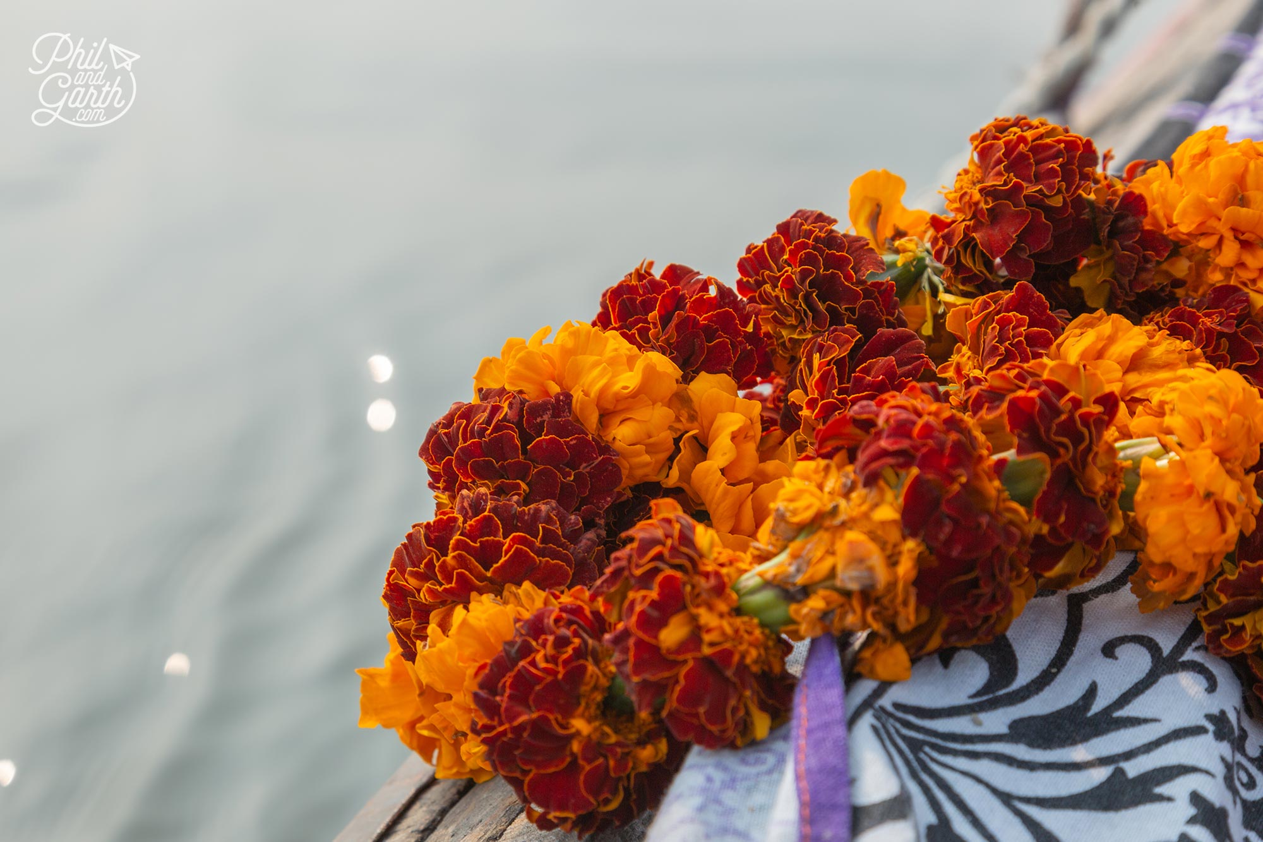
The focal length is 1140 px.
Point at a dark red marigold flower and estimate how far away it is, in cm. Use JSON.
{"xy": [948, 515], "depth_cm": 21.0}
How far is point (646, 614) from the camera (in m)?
0.218
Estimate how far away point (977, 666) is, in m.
0.246
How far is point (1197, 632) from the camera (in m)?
0.261
